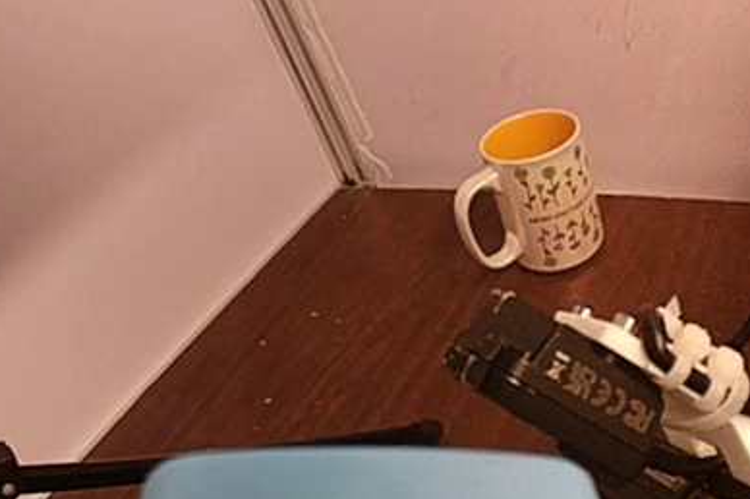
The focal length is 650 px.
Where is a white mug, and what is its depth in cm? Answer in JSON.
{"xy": [536, 171], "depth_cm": 48.7}
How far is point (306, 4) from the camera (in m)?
0.76
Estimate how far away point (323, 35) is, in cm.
78.5
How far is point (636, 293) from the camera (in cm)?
49.0
